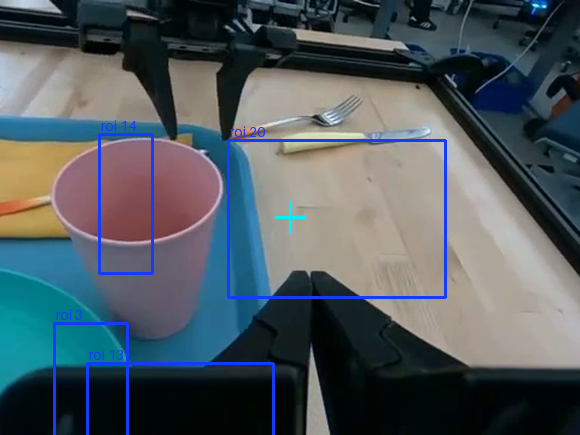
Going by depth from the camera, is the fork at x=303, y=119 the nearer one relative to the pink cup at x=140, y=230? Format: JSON {"result": false}
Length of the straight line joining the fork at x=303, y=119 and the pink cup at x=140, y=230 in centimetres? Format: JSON {"result_cm": 29.6}
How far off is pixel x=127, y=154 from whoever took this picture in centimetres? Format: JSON {"result_cm": 21.9}
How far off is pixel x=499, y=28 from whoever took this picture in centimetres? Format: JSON {"result_cm": 394.4}
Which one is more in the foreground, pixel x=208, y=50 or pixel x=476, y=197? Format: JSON {"result": "pixel x=208, y=50"}
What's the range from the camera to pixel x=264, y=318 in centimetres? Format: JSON {"result_cm": 7.4}
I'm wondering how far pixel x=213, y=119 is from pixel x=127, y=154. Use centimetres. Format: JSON {"result_cm": 25.8}
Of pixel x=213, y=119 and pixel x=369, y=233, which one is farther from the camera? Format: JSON {"result": "pixel x=213, y=119"}
